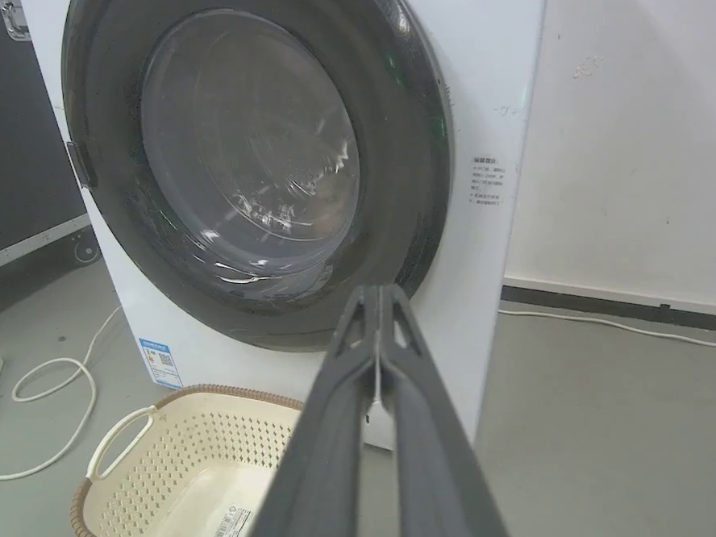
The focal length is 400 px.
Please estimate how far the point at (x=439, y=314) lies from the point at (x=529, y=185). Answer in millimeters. Somewhere around 559 mm.
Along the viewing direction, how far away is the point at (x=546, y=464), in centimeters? Its depth is about 62.7 cm.
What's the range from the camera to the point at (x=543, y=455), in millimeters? Somewhere near 643 mm.
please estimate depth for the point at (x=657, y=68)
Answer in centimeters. It's roughly 71.2 cm from the lens.
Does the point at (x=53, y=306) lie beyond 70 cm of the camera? Yes
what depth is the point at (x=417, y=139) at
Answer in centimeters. Somewhere near 34.4 cm.
